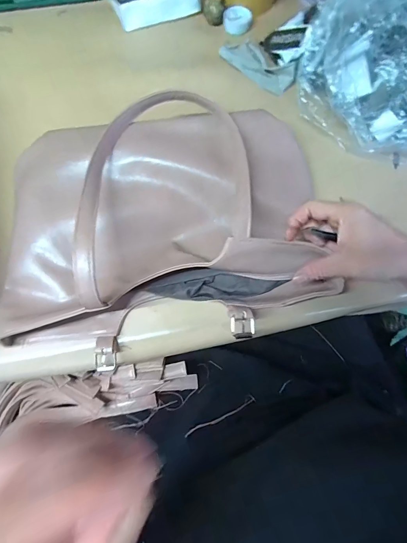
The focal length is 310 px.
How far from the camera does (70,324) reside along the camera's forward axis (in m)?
0.354

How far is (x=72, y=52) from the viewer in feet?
1.582

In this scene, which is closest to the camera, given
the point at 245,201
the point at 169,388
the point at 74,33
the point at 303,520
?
the point at 303,520

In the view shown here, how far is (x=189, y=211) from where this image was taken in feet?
1.289

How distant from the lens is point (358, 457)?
22.1cm

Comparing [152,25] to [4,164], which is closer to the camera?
[4,164]

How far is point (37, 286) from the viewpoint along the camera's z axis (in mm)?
348

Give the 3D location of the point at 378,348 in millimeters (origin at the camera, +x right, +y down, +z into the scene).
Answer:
(277, 123, 513)

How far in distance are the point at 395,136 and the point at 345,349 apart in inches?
12.20

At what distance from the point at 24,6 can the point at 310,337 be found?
2.358 ft

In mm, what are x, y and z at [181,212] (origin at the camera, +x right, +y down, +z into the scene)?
(-29, -76, 392)

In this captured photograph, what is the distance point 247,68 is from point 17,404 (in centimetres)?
64.6

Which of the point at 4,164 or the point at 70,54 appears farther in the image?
the point at 70,54

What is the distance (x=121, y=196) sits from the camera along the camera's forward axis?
0.377 meters

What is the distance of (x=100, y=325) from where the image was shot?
0.359 meters

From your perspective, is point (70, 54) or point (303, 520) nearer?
point (303, 520)

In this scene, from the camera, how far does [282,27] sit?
0.480 meters

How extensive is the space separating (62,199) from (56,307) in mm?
130

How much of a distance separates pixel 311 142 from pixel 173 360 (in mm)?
368

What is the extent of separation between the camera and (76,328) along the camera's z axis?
35.6 cm

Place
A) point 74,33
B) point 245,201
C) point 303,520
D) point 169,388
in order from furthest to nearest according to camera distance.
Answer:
point 74,33 → point 169,388 → point 245,201 → point 303,520

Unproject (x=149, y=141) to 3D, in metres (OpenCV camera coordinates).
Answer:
(-0.072, -0.170, 0.397)

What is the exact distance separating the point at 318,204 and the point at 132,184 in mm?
217
